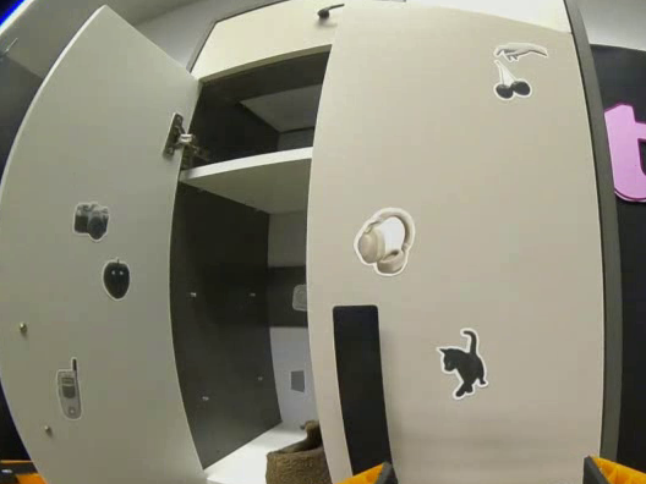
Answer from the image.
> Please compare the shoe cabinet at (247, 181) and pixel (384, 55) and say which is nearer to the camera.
pixel (384, 55)
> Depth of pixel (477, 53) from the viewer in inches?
13.4
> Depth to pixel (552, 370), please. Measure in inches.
10.5
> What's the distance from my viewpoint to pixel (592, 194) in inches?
11.1
